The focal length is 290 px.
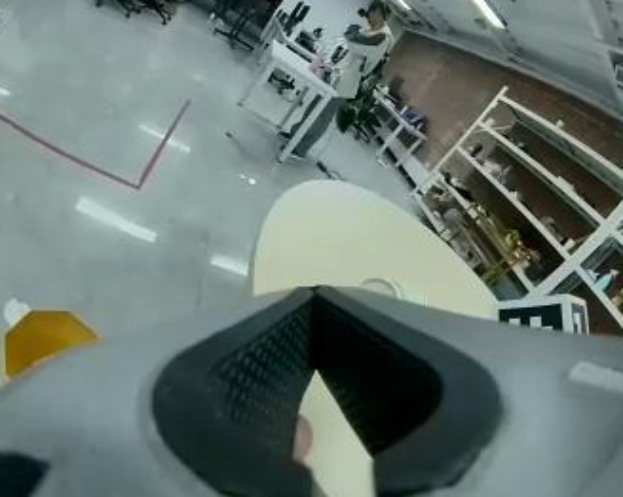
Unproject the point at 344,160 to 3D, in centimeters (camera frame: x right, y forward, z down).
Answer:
(42.8, 349.0, -109.8)

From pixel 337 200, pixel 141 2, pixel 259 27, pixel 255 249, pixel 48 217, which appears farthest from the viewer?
pixel 259 27

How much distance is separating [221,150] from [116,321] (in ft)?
4.623

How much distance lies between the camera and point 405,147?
497.1cm

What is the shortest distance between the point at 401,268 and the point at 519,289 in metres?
2.762

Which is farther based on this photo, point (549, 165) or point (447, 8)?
point (447, 8)

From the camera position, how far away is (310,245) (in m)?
0.593

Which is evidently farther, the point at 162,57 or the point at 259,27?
the point at 259,27

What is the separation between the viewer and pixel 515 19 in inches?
98.15

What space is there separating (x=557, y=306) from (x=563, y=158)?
12.779 ft

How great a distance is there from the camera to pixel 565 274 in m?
2.165

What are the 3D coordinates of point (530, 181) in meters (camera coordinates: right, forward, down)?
(2.706, 2.991, -0.653)

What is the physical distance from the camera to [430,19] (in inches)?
167.10

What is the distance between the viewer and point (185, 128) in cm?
182.3

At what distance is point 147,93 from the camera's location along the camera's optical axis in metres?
1.751

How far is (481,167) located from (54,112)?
4001mm

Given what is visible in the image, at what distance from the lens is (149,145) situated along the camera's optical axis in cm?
149.0

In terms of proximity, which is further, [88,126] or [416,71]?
[416,71]

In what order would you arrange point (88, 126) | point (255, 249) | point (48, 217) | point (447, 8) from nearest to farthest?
1. point (255, 249)
2. point (48, 217)
3. point (88, 126)
4. point (447, 8)

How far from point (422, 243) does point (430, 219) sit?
2.819 m

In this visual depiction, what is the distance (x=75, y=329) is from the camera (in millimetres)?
626

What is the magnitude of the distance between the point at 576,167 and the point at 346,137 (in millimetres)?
3261

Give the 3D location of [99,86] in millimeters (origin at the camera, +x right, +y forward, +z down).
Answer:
(-1459, 1446, -988)
